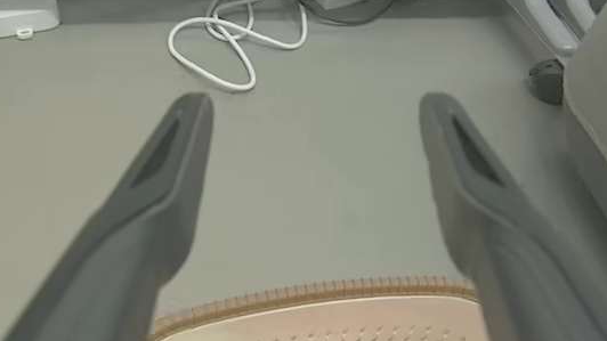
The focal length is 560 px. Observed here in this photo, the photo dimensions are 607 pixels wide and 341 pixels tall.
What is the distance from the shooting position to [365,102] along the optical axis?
28.53 inches

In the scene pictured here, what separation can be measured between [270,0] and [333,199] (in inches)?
14.25

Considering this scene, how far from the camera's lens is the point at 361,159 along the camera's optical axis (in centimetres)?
66.6

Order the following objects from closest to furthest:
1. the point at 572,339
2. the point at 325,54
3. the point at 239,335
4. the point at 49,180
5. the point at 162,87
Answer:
the point at 572,339 → the point at 239,335 → the point at 49,180 → the point at 162,87 → the point at 325,54

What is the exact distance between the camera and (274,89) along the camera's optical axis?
0.72 metres

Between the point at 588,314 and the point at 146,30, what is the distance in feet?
2.51

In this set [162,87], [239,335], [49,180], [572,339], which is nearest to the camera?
[572,339]

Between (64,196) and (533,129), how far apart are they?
0.57 meters

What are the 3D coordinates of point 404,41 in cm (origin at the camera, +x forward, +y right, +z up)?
(81.3, 15.2, 19.3)

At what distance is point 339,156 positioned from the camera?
664 mm

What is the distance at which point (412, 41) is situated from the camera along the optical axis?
0.82 m

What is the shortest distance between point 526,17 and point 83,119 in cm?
62.1

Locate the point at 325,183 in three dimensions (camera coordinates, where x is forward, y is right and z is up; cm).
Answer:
(63.9, 2.6, -1.3)

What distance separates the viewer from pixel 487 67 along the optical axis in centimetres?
79.4

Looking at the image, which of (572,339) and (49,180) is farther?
(49,180)

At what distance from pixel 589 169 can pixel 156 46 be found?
551mm

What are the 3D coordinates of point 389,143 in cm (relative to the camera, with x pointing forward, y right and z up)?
(68.7, 10.7, 3.4)

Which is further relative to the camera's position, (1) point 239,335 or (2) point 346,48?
(2) point 346,48

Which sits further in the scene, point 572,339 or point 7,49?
point 7,49

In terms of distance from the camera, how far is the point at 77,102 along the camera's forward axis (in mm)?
668

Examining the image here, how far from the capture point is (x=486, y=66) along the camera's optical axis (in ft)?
2.62

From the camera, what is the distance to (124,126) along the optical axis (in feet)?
2.15

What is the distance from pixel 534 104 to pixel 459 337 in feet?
1.49
